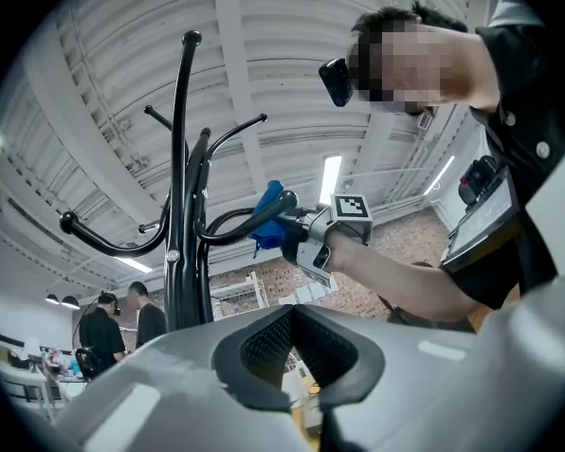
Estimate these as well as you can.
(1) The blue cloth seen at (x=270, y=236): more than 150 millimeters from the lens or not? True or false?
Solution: True.
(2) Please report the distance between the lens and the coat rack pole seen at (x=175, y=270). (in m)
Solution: 0.109
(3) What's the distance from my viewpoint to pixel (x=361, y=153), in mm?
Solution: 1984
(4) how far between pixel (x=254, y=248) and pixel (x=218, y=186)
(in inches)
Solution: 54.9
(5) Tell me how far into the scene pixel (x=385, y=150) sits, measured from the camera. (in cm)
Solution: 204.3
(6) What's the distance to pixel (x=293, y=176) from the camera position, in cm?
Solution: 211.6
